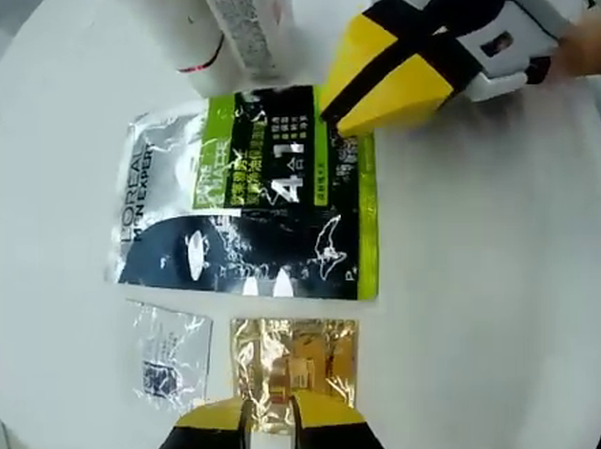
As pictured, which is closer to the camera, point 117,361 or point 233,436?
point 233,436

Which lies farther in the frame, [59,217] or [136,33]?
[136,33]

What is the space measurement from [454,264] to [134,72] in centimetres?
26.6

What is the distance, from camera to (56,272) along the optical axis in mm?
157

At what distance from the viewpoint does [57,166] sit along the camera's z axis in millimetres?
181

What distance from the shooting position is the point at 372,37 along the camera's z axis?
91 millimetres

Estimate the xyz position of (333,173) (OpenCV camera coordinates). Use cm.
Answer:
(1.7, -2.6, 14.5)

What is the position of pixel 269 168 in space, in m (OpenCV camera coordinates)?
(-0.016, -0.030, 0.150)

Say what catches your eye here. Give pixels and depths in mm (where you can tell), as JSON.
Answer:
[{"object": "white table", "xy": [472, 302], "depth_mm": 125}, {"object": "small clear sachet", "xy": [169, 357]}, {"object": "black-and-green pouch", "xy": [247, 200], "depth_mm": 147}, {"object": "gold sachet", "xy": [295, 354], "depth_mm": 129}]

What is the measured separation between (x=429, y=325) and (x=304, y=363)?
65 millimetres

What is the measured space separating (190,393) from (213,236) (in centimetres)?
8.9

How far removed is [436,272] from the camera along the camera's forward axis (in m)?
0.130

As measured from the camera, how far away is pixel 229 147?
0.155 meters

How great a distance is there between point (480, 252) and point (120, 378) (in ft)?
0.729

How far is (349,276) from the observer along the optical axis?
0.437 ft

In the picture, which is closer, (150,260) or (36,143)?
(150,260)

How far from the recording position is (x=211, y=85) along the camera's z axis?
156mm

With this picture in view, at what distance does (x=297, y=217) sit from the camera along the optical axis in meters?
0.142
